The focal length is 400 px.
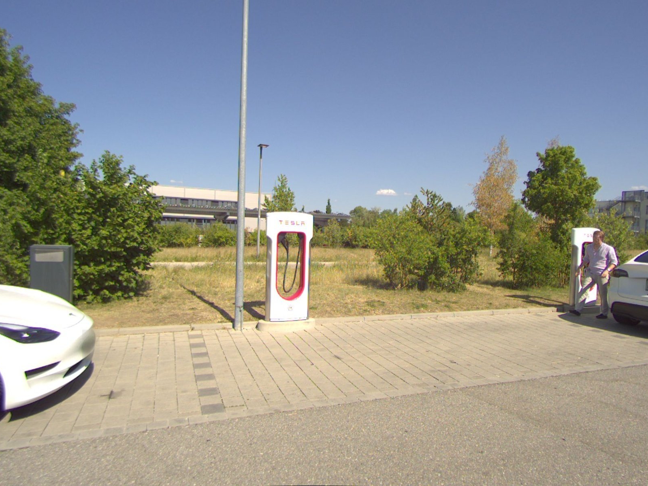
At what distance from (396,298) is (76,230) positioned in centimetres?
629

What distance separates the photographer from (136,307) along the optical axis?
6.77m

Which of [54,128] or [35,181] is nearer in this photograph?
[35,181]

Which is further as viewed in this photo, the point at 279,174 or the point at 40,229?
the point at 279,174

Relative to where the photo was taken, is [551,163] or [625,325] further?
[551,163]

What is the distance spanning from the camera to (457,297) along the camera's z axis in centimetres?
908

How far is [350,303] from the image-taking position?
789cm

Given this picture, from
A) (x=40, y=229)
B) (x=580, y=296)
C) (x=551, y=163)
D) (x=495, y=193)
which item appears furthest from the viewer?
(x=495, y=193)

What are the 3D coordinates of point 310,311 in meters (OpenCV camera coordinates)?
(-0.24, 1.20, 7.24)

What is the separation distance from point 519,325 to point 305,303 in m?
3.88

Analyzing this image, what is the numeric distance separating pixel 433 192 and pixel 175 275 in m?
28.9

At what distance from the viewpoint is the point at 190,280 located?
10112 mm

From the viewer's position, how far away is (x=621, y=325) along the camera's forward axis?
24.9 feet

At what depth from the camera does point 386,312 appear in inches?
296

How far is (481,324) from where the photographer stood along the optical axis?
7.12 meters

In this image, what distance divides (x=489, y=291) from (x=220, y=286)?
676 centimetres

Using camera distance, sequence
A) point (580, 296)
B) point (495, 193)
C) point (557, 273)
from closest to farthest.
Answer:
point (580, 296) < point (557, 273) < point (495, 193)

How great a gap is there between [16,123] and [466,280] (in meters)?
11.4

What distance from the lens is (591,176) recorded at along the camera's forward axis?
57.9ft

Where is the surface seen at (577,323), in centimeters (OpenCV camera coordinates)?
(481, 147, 765)

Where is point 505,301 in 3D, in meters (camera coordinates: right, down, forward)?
(4.07, 1.27, 9.02)

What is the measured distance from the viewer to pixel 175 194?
6542 centimetres

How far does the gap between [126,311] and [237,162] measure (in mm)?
2982
